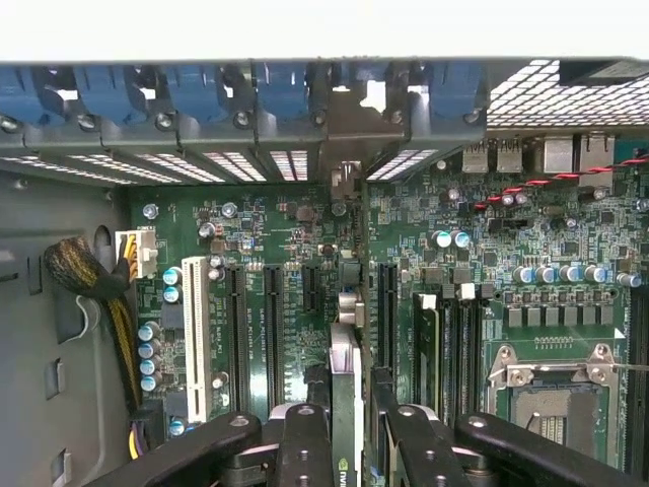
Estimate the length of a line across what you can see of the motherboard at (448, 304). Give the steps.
True size ≈ 27.5 cm
Endpoints: (137, 283), (630, 317)
Size in pixels = √((630 - 137)² + (317 - 283)²) = 494 px
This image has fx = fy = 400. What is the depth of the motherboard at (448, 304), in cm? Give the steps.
Depth = focal length · true size / size in pixels = 400 · 27.5 / 494 = 22.3 cm
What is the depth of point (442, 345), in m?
0.22
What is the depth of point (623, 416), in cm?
22.6
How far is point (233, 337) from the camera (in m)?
0.21
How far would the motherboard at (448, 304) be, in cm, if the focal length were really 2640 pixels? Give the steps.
Depth = focal length · true size / size in pixels = 2640 · 27.5 / 494 = 147.0 cm
